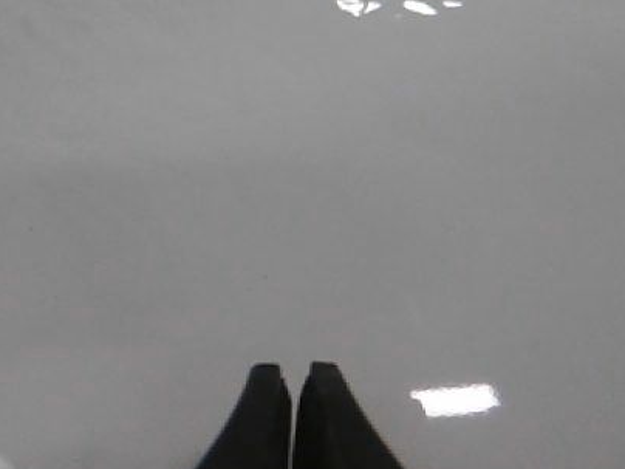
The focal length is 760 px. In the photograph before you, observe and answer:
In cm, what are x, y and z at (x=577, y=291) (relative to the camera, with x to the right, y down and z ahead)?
(4.9, 1.1, 14.5)

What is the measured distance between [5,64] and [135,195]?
0.04 metres

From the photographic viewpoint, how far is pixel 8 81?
0.16m

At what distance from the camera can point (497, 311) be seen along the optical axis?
14.5cm

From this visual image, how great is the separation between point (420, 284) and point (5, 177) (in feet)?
0.29

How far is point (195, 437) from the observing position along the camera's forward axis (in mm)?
147

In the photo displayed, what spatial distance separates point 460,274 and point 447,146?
0.083 ft

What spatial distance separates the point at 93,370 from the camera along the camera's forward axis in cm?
15.2

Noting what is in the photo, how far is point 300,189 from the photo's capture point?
0.15 m

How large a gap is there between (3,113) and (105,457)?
74 mm

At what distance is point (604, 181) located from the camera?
148 millimetres

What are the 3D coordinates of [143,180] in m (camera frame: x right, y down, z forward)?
(-0.035, -0.011, 0.156)

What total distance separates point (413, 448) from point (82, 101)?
9.7 centimetres

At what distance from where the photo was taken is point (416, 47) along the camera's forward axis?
0.15 metres

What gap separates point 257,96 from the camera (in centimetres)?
15.6

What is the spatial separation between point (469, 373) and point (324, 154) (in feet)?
0.17

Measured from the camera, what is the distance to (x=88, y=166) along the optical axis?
0.16m

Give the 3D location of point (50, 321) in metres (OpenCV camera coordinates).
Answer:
(-0.053, 0.017, 0.154)
